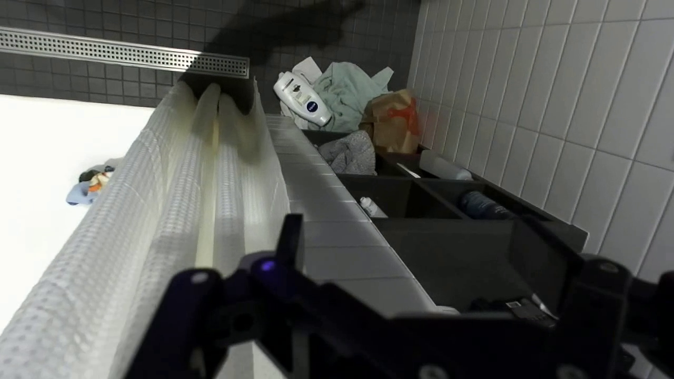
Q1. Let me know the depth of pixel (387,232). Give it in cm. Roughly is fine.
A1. About 61 cm.

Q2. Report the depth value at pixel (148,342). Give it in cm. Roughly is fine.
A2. Pixel (148,342) sits about 8 cm away.

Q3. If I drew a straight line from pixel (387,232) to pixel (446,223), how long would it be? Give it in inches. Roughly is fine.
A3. Best guess: 5 in.

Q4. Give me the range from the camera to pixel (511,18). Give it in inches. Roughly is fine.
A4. Roughly 38 in from the viewpoint.

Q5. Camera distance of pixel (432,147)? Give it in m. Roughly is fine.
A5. 1.32 m or so.

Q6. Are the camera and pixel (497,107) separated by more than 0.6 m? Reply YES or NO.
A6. YES

